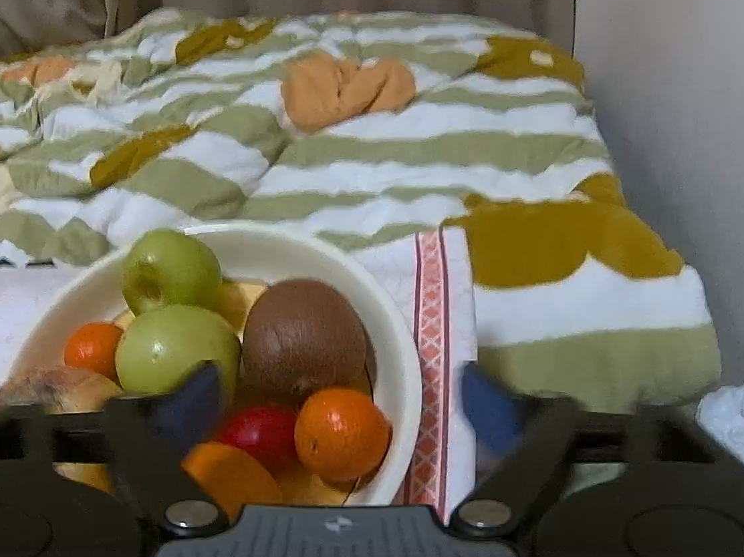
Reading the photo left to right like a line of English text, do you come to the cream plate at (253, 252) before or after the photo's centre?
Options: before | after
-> before
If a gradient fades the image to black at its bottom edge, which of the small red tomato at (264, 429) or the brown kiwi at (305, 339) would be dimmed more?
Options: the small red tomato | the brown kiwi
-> the small red tomato
